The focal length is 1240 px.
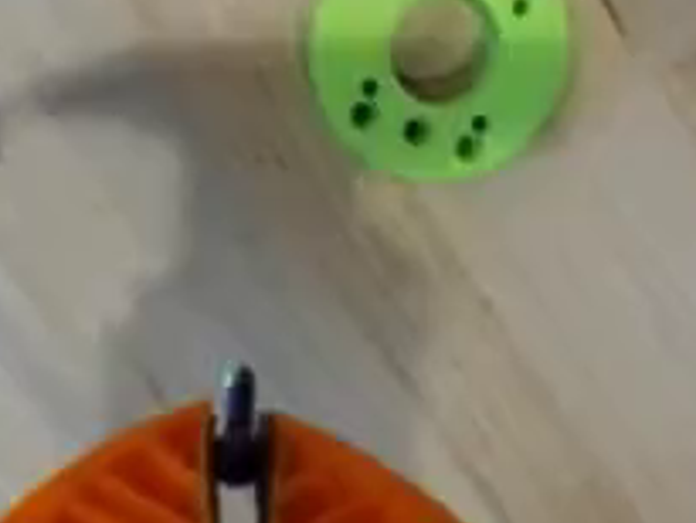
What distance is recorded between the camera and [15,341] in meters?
0.441

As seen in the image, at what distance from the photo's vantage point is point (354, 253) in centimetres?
45.7

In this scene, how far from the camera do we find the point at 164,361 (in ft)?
1.480

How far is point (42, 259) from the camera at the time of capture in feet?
1.438

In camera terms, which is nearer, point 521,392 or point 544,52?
point 544,52

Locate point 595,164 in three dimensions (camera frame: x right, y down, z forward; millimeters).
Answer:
(88, -34, 466)

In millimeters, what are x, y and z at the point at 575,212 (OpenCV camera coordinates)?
(82, -17, 468)

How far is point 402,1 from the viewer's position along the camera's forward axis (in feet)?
1.394

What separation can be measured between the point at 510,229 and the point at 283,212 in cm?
8.4

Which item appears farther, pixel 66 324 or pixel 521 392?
pixel 521 392

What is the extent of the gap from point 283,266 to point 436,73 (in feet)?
0.283

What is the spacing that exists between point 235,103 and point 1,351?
123 mm

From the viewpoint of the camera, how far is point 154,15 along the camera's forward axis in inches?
17.00

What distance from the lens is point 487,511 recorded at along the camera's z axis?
18.99 inches

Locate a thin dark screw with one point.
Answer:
[239, 436]

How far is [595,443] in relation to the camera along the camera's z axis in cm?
48.4

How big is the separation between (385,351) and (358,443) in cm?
3.7
